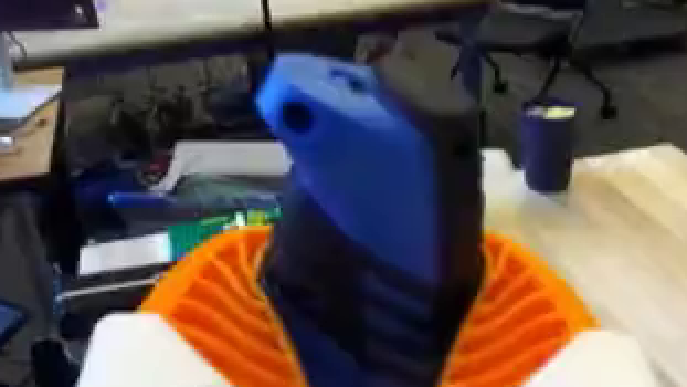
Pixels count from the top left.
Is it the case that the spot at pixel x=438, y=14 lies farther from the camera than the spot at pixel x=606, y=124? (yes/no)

no

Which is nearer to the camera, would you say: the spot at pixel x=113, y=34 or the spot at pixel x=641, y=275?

the spot at pixel x=641, y=275

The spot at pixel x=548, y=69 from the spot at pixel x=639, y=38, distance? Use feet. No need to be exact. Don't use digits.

two feet

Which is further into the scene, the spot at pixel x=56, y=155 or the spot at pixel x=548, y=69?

the spot at pixel x=548, y=69

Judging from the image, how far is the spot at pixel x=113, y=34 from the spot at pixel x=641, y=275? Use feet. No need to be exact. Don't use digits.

six feet

